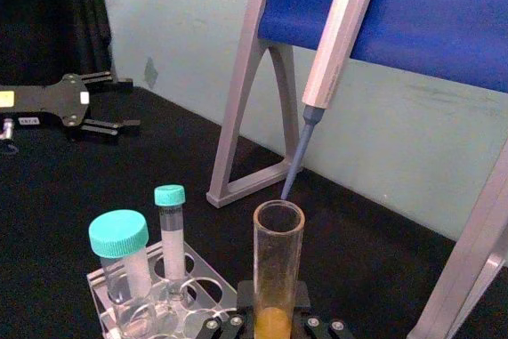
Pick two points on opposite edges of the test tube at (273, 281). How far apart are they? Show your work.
True size: about 1.6 cm
Edge pixels: (253, 281), (295, 281)
Apparent size = 295 - 253 = 42 px
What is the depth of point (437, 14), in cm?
25.0
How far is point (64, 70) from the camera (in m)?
0.921
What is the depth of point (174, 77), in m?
0.757
